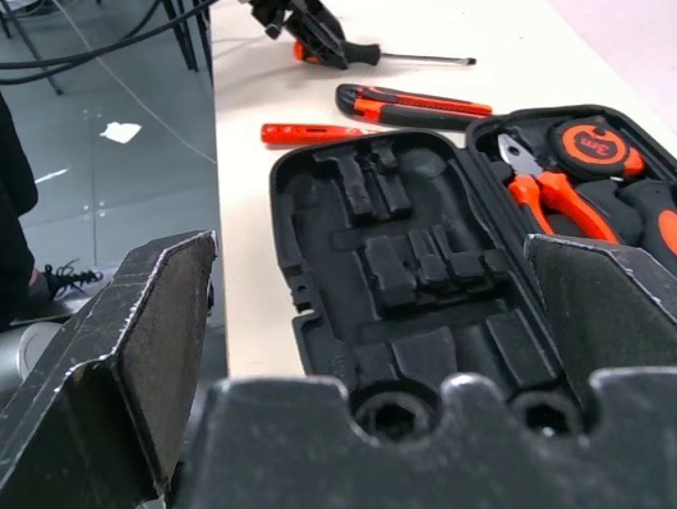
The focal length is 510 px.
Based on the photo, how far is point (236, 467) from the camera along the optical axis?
1.74 inches

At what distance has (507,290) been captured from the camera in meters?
0.305

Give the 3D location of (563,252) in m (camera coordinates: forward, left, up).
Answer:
(0.090, -0.040, 0.000)

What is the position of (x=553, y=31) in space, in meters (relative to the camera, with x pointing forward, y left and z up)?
(0.516, -0.224, 0.232)

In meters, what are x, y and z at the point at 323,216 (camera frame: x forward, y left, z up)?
(0.356, 0.010, 0.027)

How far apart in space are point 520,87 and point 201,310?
441mm

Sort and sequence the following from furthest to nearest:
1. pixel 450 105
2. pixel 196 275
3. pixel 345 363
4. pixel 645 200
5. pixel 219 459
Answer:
pixel 450 105
pixel 645 200
pixel 345 363
pixel 196 275
pixel 219 459

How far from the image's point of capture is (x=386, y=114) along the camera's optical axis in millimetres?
418

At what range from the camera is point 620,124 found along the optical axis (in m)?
0.382

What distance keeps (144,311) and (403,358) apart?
0.728 ft

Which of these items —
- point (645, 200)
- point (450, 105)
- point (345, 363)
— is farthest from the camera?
point (450, 105)

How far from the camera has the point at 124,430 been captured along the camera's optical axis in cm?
6.3

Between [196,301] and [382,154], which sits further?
[382,154]

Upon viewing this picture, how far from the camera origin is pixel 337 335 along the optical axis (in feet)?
0.976

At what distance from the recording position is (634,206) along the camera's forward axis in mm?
332

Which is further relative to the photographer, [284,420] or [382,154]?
[382,154]

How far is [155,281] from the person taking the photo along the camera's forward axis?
2.74 inches

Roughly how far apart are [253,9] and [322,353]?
0.340 metres

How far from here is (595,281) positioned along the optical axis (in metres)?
0.078

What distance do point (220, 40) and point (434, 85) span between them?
9.18 inches

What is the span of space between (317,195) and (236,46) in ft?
0.800

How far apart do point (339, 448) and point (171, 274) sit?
0.136ft

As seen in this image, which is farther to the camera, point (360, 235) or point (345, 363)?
point (360, 235)
